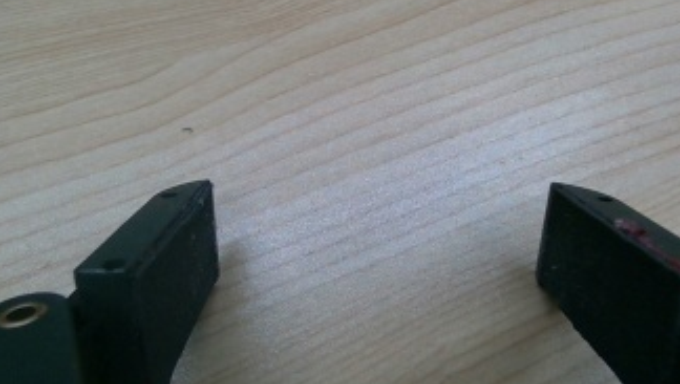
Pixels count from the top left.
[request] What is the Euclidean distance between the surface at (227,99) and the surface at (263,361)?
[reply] roughly 2.9 inches
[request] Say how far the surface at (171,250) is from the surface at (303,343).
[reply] roughly 1.7 inches
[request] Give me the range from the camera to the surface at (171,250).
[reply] roughly 2.8 inches
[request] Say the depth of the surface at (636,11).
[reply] roughly 5.9 inches
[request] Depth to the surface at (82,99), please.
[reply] roughly 5.1 inches
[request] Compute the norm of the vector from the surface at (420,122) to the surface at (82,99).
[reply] roughly 3.8 inches
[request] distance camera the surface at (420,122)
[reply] roughly 5.0 inches
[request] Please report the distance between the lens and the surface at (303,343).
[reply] roughly 4.0 inches
